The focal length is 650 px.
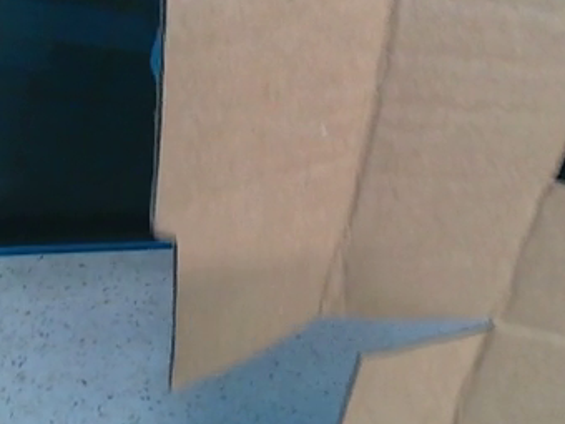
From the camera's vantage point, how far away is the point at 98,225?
50.3cm

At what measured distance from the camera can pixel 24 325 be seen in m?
0.421

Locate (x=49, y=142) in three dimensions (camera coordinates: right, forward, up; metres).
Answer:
(-0.154, 0.423, 0.046)

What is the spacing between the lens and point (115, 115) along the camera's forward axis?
431mm

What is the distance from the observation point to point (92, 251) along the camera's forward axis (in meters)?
0.489

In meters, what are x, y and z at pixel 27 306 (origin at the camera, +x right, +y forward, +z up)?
(-0.169, 0.431, -0.062)

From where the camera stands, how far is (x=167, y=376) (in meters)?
0.441

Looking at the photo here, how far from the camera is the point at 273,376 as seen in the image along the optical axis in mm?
480

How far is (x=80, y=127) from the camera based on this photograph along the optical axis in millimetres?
425

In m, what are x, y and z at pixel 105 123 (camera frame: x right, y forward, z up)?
(-0.119, 0.432, 0.059)

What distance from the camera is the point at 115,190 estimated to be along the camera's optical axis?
48.3 cm

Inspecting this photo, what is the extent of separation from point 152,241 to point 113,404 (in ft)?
0.496

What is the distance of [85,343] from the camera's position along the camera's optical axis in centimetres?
43.1

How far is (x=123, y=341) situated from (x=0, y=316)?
0.081 metres
